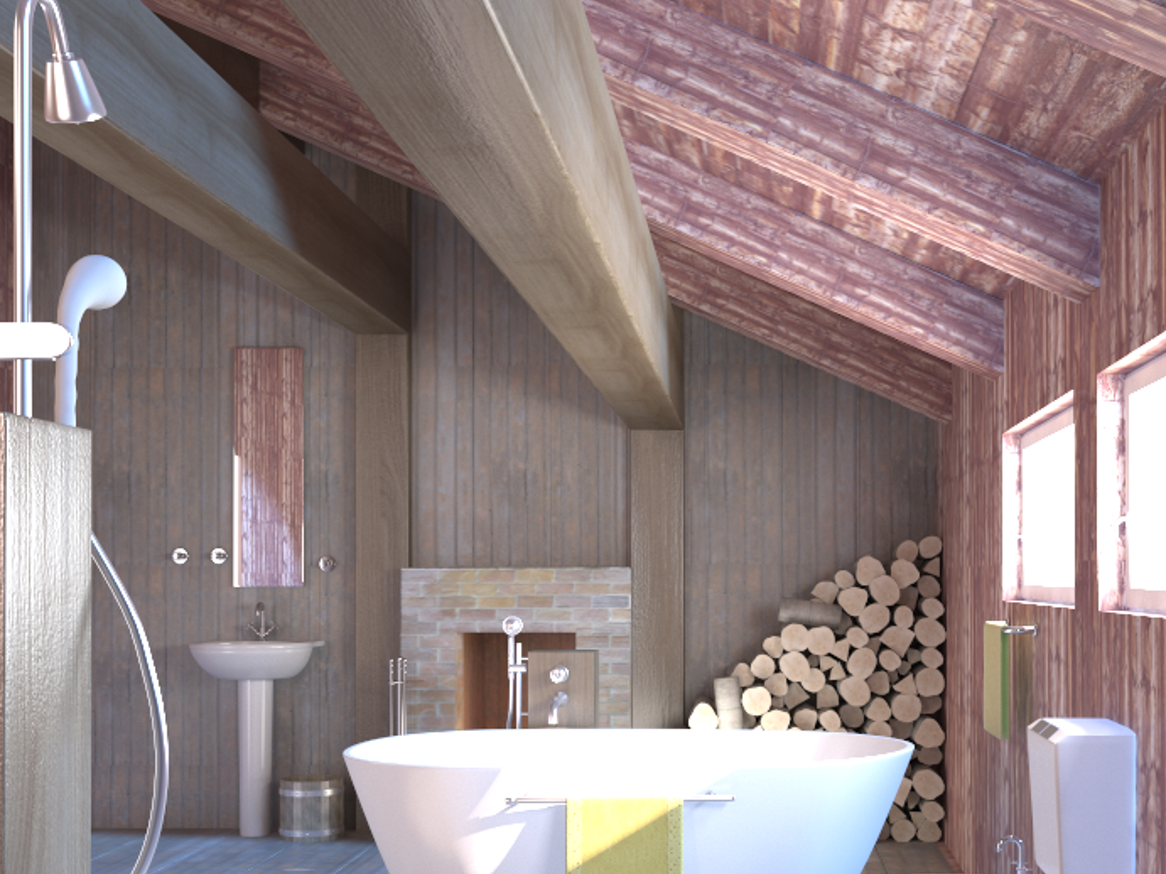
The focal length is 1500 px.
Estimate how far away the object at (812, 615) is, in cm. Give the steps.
Edges: (779, 609), (847, 618)
Physical size ≈ 32.5 cm
Size in pixels = √((847 − 779)² + (618 − 609)²) = 69 px
Depth = focal length × physical size / size in pixels = 1500 × 32.5 / 69 = 706.5 cm
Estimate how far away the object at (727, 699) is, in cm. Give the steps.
Edges: (726, 676), (732, 729)
Physical size ≈ 24.9 cm
Size in pixels = √((732 − 726)² + (729 − 676)²) = 53 px
Depth = focal length × physical size / size in pixels = 1500 × 24.9 / 53 = 704.7 cm
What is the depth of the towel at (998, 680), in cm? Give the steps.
Edges: (996, 620), (996, 737)
Physical size ≈ 37.6 cm
Size in pixels = 737 − 620 = 117 px
Depth = focal length × physical size / size in pixels = 1500 × 37.6 / 117 = 482.1 cm
